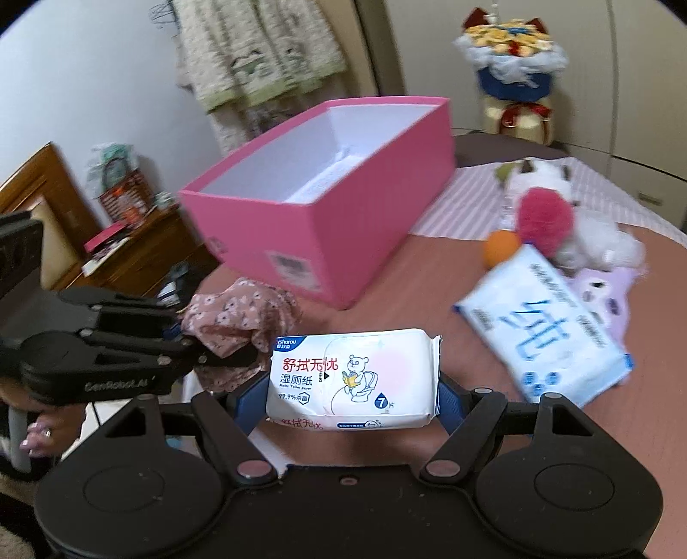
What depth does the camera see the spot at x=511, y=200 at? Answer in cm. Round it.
28
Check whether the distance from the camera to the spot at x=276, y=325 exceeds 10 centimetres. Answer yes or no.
yes
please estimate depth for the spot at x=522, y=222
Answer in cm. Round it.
23
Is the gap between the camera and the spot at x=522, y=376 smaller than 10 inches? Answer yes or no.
yes
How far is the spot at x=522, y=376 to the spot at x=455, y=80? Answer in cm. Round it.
99
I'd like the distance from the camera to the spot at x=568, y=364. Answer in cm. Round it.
16
